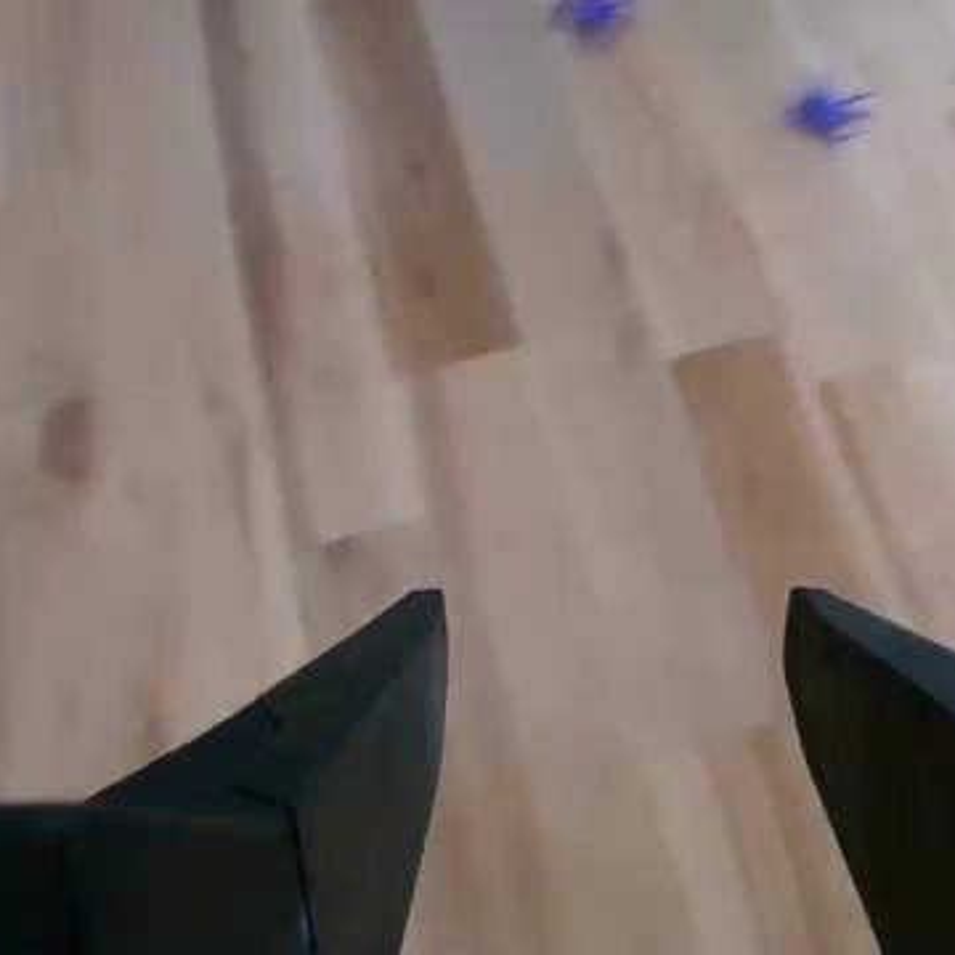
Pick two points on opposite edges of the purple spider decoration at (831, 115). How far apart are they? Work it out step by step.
Physical span: about 2.6 cm
Opposite edges: (792, 110), (863, 119)
Apparent span = sqrt((863 - 792)^2 + (119 - 110)^2) = 72 px
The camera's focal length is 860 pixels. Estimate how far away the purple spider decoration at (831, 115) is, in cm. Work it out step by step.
Distance from the camera = focal length * physical span / apparent span = 860 * 2.6 / 72 = 31.1 cm
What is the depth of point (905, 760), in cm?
7.7
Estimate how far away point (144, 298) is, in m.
0.299
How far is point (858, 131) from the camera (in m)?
0.315
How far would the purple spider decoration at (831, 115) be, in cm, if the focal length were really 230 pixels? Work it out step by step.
Distance from the camera = focal length * physical span / apparent span = 230 * 2.6 / 72 = 8.3 cm
